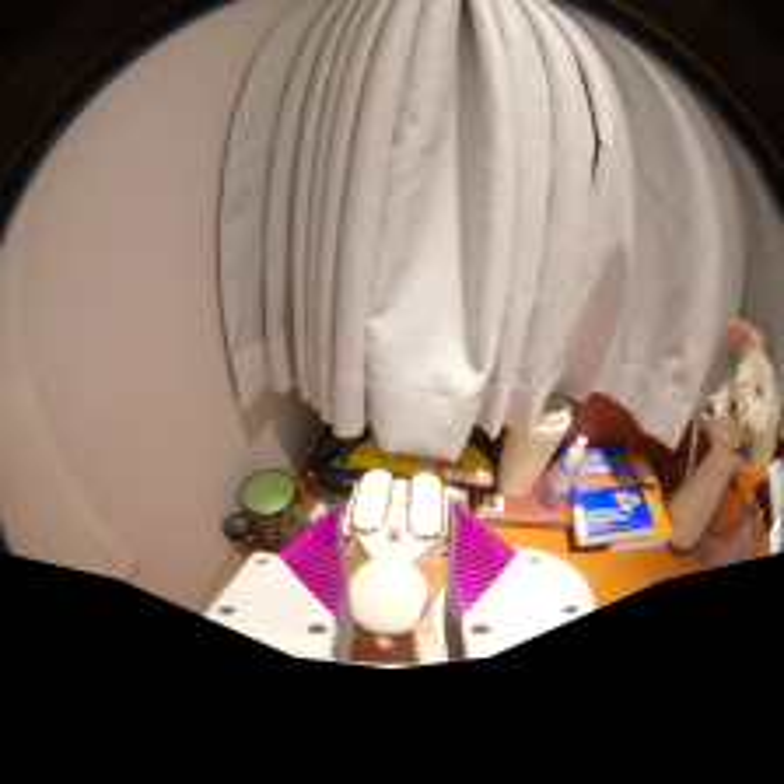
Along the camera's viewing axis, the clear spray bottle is 37 centimetres out.
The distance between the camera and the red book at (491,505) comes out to 43 centimetres.
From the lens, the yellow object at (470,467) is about 41 centimetres away.
